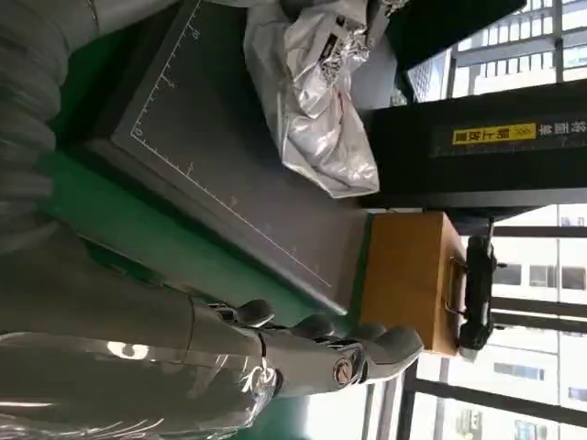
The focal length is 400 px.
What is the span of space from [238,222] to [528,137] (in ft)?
1.13

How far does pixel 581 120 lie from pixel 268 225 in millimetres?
361

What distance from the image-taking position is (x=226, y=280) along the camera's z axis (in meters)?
0.37

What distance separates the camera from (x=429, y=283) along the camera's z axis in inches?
22.25

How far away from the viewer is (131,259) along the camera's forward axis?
294 mm

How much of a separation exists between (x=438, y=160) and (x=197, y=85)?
314 millimetres

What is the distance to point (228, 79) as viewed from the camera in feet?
1.07

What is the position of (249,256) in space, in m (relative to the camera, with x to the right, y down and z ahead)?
(-0.039, 0.033, 0.364)

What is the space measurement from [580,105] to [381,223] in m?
0.30

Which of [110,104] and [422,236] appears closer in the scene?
[110,104]

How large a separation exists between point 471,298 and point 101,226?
53.3 cm

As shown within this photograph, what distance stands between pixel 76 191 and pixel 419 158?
1.270 feet

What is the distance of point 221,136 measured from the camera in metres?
0.32

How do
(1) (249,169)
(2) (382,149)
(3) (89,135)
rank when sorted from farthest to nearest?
(2) (382,149) > (1) (249,169) > (3) (89,135)

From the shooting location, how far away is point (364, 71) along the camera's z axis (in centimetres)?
55.0

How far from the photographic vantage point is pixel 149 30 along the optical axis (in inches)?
10.94

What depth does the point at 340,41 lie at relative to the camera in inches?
12.08

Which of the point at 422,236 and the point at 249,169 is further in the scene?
the point at 422,236

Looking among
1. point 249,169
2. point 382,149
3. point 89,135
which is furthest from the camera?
point 382,149

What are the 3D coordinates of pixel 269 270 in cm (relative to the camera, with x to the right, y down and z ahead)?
(-2.3, 5.0, 39.4)

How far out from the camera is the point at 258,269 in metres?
0.40

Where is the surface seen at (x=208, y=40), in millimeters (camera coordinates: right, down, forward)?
(-64, -136, 305)

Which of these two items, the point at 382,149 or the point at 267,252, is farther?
the point at 382,149
